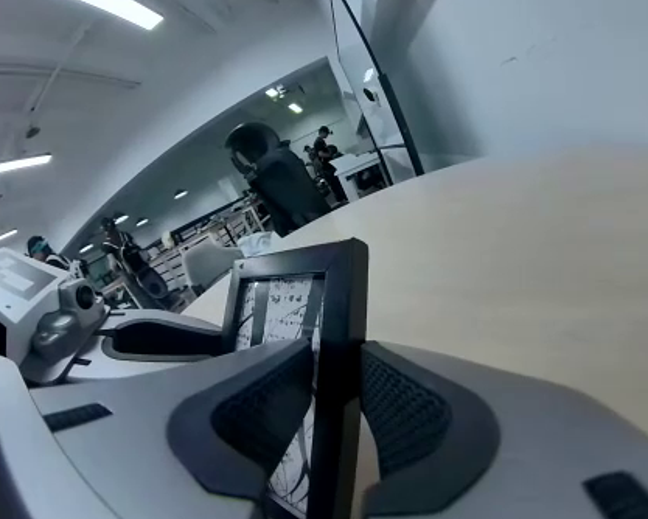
Input: Find the real distance, not the image one, between the surface at (167, 193) and the surface at (398, 404). Use m. No need to be exact. Tell me briefly.
Output: My estimate is 5.3 m.
Input: What is the distance between the camera and the surface at (202, 55)? Use m. No need to be exact. Tell me briefly.
Output: Depth: 2.3 m.
Input: The surface at (476, 204) vs the surface at (324, 67), which is nearer the lens? Tell me briefly.
Output: The surface at (476, 204).
